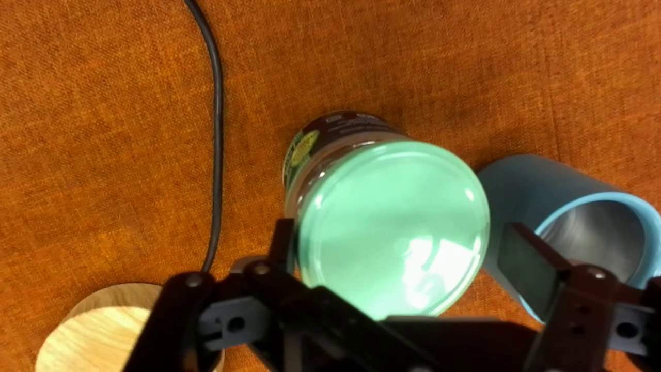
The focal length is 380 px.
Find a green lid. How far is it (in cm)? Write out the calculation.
Pixel: (393, 231)
Endpoints: (315, 186), (478, 269)
Size in the image = √((478 − 315)² + (269 − 186)²) = 183 px
Actual size ≈ 7.6 cm
Depth = focal length × actual size / size in the image = 380 × 7.6 / 183 = 15.8 cm
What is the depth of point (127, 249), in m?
0.27
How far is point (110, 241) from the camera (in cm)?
26.9
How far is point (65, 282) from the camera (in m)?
0.28
